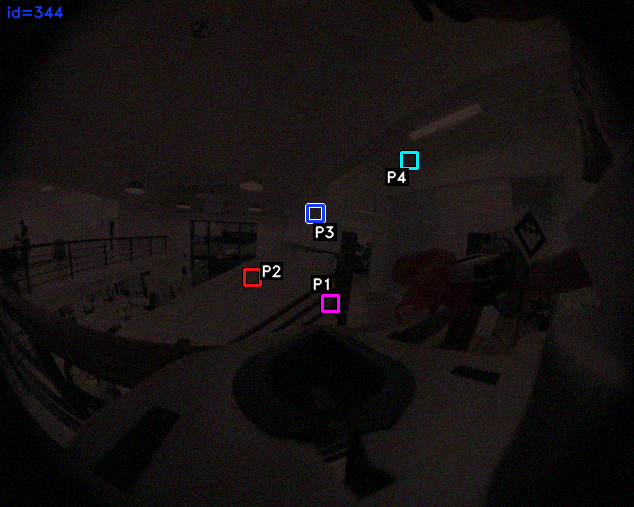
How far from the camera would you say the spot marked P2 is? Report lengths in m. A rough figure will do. roughly 1.7 meters
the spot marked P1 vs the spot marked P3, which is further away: the spot marked P3
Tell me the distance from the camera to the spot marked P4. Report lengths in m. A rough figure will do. roughly 3.1 meters
